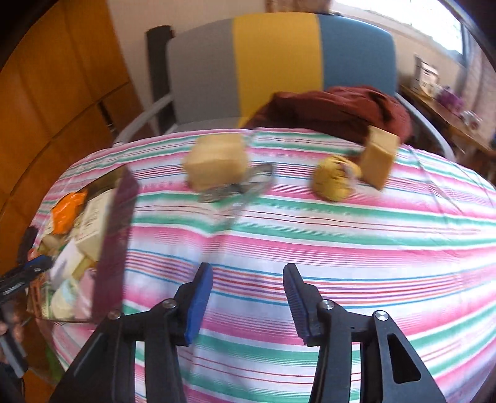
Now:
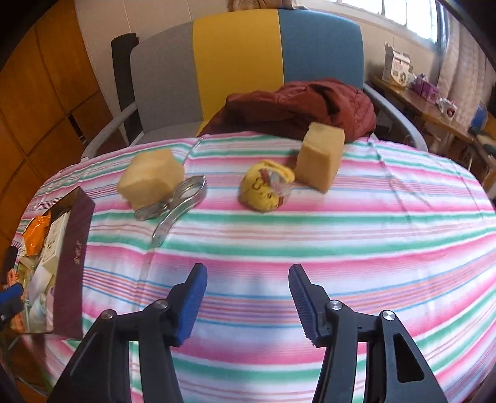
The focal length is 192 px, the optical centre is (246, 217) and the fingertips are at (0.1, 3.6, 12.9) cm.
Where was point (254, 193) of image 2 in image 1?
[332, 183]
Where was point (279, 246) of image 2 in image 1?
[350, 233]
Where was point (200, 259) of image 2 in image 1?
[276, 243]
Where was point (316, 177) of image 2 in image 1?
[377, 175]
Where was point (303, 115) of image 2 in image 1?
[360, 118]
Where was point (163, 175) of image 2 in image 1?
[236, 157]
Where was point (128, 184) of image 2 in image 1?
[198, 162]
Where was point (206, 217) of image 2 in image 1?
[279, 203]
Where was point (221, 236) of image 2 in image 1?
[297, 221]
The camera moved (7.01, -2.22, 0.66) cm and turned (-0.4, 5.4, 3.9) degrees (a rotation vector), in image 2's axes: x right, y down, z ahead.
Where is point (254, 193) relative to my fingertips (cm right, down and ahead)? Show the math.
Same point in image 1: (332, 183)
Lens distortion: too large to triangulate
Estimated depth: about 21.3 cm
Right of the camera = (x - centre x) * depth / focal length = (254 - 246) * 21.3 / 192 = 0.9 cm
Down from the camera = (y - centre y) * depth / focal length = (193 - 217) * 21.3 / 192 = -2.7 cm
Offset = (right, down, depth) - fingertips = (0.9, -2.7, 21.3) - (0.1, 3.6, 12.9) = (0.8, -6.3, 8.4) cm
If I closed now, would that point be between the fingertips? no
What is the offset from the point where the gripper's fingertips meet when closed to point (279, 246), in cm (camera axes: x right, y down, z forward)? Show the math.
Same point in image 1: (350, 233)
Lens distortion: too large to triangulate
Estimated depth: about 21.4 cm
Right of the camera = (x - centre x) * depth / focal length = (279 - 246) * 21.4 / 192 = 3.7 cm
Down from the camera = (y - centre y) * depth / focal length = (246 - 217) * 21.4 / 192 = 3.2 cm
Offset = (right, down, depth) - fingertips = (3.7, 3.2, 21.4) - (0.1, 3.6, 12.9) = (3.6, -0.4, 8.5) cm
If I closed now, would that point be between the fingertips? no
